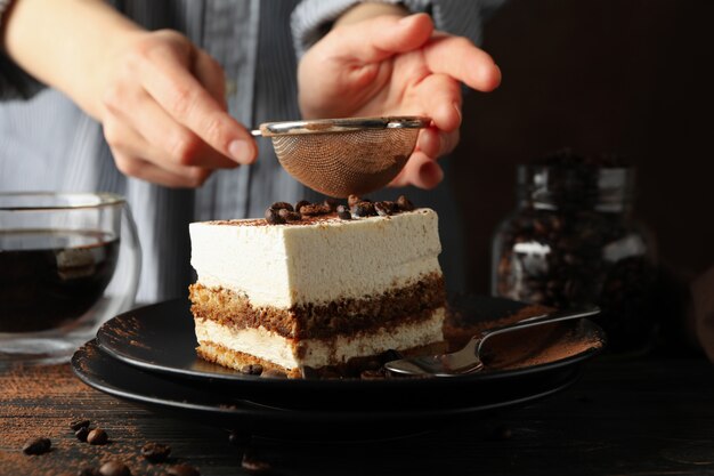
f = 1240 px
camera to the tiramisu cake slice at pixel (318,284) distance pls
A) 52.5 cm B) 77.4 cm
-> A)
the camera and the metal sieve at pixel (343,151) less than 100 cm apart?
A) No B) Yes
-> B)
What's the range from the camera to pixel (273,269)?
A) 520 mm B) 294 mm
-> A)
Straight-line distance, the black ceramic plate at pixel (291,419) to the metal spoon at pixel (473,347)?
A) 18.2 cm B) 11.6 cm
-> B)
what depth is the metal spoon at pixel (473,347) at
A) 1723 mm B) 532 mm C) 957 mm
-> B)
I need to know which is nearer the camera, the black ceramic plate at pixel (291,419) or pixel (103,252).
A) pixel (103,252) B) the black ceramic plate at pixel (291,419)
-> B)
